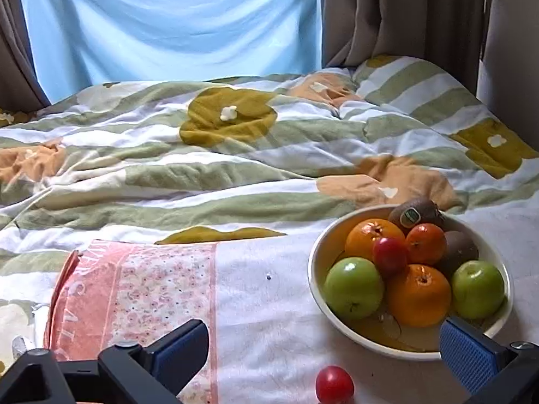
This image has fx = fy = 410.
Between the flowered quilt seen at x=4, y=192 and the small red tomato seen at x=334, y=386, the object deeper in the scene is the flowered quilt.
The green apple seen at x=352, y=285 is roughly five centimetres across.
